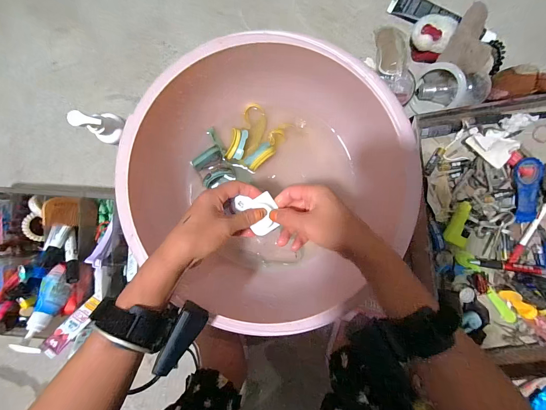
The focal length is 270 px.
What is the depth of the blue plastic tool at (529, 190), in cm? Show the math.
Opposite edges: (529, 157), (529, 222)
True span across the line of sight ≈ 10.7 cm
Span in the image = 222 - 157 = 65 px
Distance from the camera = focal length * true span / span in the image = 270 * 10.7 / 65 = 44.4 cm
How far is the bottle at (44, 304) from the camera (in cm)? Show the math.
Opposite edges: (63, 264), (20, 352)
True span across the line of sight ≈ 15.5 cm
Span in the image = sqrt((63 - 20)^2 + (352 - 264)^2) = 98 px
Distance from the camera = focal length * true span / span in the image = 270 * 15.5 / 98 = 42.7 cm
